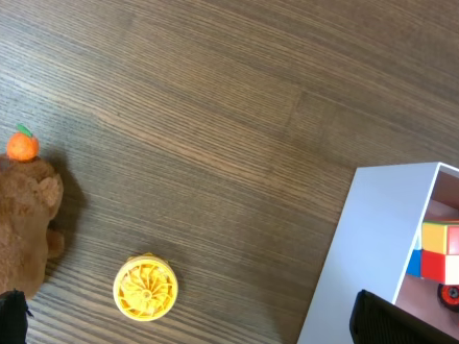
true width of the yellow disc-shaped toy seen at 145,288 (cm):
5
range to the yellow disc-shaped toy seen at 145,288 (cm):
27
